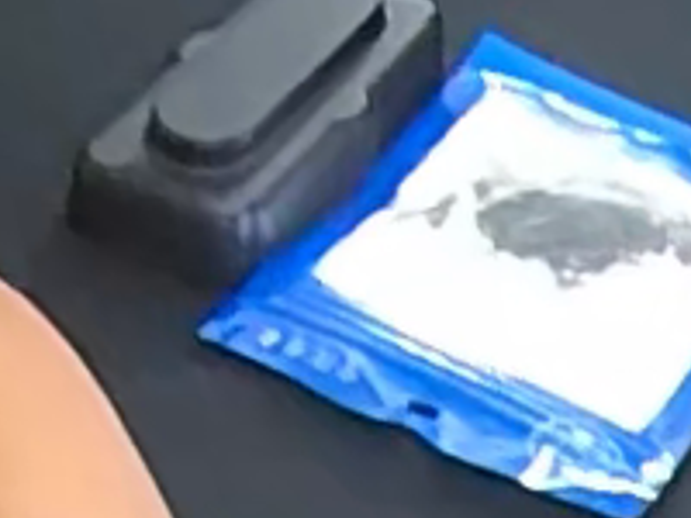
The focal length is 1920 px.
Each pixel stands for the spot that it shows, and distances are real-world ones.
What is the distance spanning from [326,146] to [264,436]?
88 mm

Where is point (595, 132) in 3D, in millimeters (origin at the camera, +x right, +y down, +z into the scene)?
(62, -32, 482)

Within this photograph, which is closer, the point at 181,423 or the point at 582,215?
the point at 181,423

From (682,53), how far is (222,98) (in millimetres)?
272

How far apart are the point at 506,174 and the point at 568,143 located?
0.064ft

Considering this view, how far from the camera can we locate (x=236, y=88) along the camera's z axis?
17.05 inches

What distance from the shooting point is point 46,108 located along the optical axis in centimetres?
80.6

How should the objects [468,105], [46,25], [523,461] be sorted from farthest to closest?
[46,25] > [468,105] > [523,461]

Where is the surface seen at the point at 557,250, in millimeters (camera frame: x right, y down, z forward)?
(49, -2, 448)

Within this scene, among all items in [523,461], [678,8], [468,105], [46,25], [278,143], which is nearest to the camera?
[523,461]

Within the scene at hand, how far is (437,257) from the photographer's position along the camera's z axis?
0.440 metres

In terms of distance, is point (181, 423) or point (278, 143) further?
point (278, 143)

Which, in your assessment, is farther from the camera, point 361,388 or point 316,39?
point 316,39

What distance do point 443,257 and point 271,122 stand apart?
0.051 m

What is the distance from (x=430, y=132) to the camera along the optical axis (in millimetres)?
474

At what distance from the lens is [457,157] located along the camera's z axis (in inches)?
18.52

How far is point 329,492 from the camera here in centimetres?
37.0

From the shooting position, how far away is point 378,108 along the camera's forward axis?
465 millimetres

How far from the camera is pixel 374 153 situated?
459mm

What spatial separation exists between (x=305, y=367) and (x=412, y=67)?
11.0 cm

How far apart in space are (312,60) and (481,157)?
2.15 inches

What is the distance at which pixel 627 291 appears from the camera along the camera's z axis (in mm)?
437

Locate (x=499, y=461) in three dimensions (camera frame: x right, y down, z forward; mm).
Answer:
(30, 40, 385)
